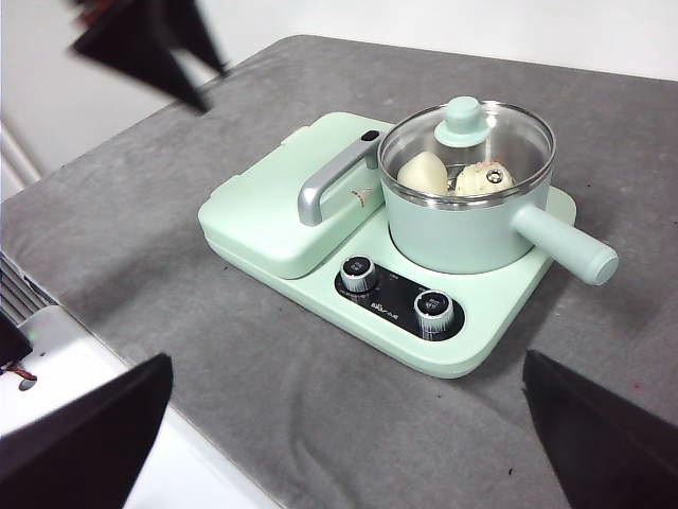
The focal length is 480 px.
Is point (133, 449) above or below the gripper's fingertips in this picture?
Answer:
Point (133, 449) appears below the gripper's fingertips in the picture.
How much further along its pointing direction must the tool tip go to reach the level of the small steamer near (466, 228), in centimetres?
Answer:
28.3 centimetres along the approach axis.
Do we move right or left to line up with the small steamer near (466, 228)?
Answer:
I'm going with right.
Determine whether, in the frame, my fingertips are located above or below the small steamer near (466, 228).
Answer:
The fingertips appear below the small steamer near (466, 228) in the frame.
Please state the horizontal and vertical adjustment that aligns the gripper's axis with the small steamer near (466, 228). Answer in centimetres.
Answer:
Move 10.1 centimetres to the right and 5.6 centimetres down.
